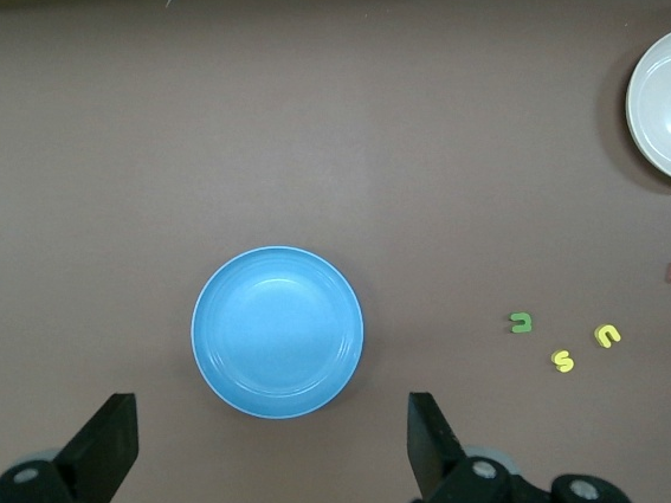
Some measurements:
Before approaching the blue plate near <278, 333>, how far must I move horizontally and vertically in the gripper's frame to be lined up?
Left: 2.0 centimetres, then down: 9.5 centimetres
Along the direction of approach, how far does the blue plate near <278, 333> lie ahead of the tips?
Approx. 37.5 centimetres
